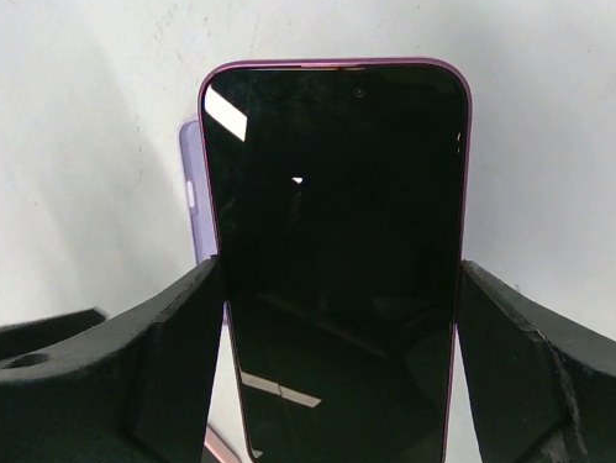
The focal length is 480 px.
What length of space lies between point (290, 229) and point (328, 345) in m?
0.040

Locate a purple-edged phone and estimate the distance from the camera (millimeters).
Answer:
(338, 267), 139 millimeters

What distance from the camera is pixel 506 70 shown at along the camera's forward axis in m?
0.230

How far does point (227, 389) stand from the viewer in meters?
0.367

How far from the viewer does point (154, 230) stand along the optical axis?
1.290 feet

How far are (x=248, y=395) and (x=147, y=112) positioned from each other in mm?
285

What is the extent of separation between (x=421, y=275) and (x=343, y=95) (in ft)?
0.179

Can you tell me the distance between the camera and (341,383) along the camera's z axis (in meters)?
0.155

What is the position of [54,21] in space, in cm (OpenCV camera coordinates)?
(-22.4, -18.7, 43.7)

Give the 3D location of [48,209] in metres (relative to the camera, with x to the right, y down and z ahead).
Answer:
(-0.246, -0.022, 0.477)

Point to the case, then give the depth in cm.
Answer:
[195,205], 36.4 cm

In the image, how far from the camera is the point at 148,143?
0.386 meters

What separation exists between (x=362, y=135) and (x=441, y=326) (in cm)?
6.2

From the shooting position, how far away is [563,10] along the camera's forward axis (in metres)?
0.212

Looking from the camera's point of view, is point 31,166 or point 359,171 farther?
point 31,166

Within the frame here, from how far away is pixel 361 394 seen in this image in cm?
15.6

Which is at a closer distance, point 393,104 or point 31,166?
point 393,104

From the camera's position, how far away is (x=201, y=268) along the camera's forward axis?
5.38 inches

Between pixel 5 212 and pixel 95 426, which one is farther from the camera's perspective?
pixel 5 212
